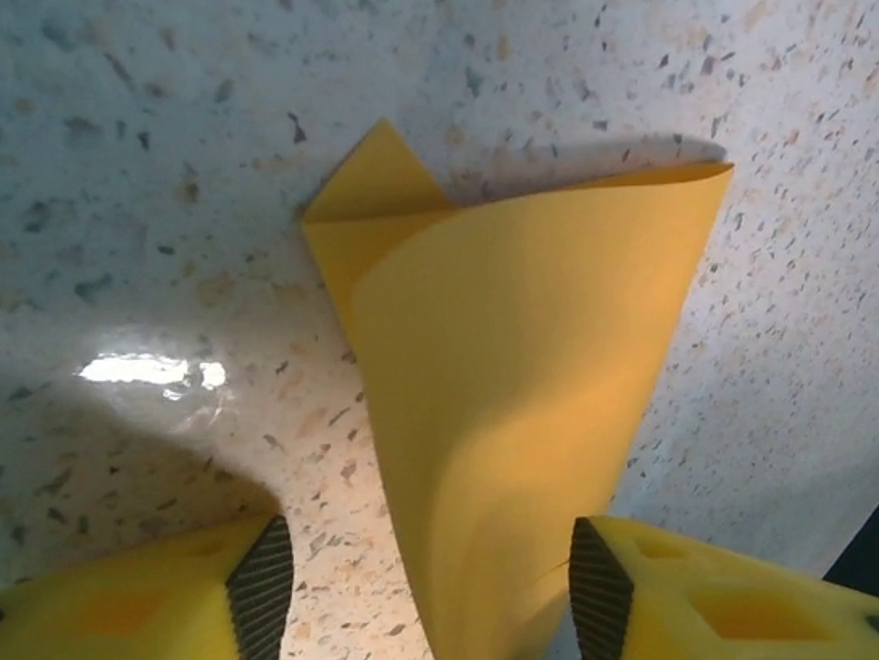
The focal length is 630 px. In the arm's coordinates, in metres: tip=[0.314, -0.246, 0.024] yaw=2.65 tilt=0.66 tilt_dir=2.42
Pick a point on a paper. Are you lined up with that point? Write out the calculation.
Paper: pixel (508, 323)
Where the gripper would land if lowered vertically: (405, 516)
Gap right in the image ~ 0.019 m
Gap up in the image ~ 0.027 m
Image right, in the arm's axes = (cos(yaw), sin(yaw)) = (cos(2.65), sin(2.65)) = (-0.882, 0.472)
Image up, in the arm's axes = (-sin(yaw), cos(yaw)) = (-0.472, -0.882)
Move = gap right * image right + gap up * image up = 0.019 * (-0.882, 0.472) + 0.027 * (-0.472, -0.882) = (-0.030, -0.015) m
New position = tip + move = (0.314, -0.246) + (-0.030, -0.015) = (0.284, -0.261) m
Length of the move = sqrt((-0.030)**2 + (-0.015)**2) = 0.034 m
Lined up (within 0.02 m)? 0.034 >= 0.02, so no
